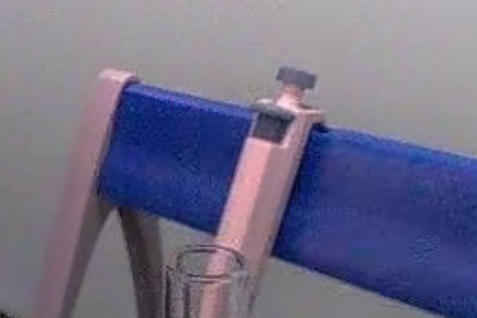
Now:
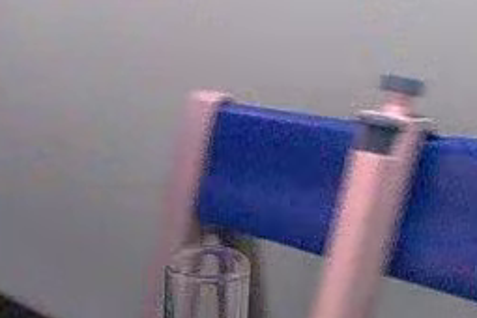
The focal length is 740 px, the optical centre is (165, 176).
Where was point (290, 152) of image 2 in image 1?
[190, 135]
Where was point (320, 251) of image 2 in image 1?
[214, 231]
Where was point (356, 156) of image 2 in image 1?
[251, 143]
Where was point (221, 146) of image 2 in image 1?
[126, 125]
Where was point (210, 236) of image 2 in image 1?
[111, 212]
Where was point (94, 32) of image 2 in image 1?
[9, 2]
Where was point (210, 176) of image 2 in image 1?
[113, 154]
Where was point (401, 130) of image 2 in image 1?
[293, 120]
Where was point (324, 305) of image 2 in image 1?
hidden
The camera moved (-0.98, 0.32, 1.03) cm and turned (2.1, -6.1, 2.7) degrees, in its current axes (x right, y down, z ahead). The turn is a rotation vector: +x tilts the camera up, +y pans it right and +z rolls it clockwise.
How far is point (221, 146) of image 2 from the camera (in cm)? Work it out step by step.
In image 1: (126, 125)
Lens distortion: small
With the camera's turn undone = (126, 125) rotated by (-2.1, 6.1, -2.7) degrees = (203, 152)
Shift in x = 203 - 221 = -18 px
Pixels from centre = 203 - 165 = 38 px
Depth = (focal length * move right - pixels from centre * move ahead) / shift = (740 * (-0.98) - 38 * 1.03) / (-18) = (-725.2 - 39.14) / (-18) = -764.34 / (-18) = 42.5 cm
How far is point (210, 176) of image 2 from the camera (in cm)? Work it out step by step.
In image 1: (113, 154)
Lens distortion: small
With the camera's turn undone = (113, 154) rotated by (-2.1, 6.1, -2.7) degrees = (192, 182)
Shift in x = 192 - 210 = -18 px
Pixels from centre = 192 - 165 = 27 px
Depth = (focal length * move right - pixels from centre * move ahead) / shift = (740 * (-0.98) - 27 * 1.03) / (-18) = (-725.2 - 27.81) / (-18) = -753.01 / (-18) = 41.8 cm
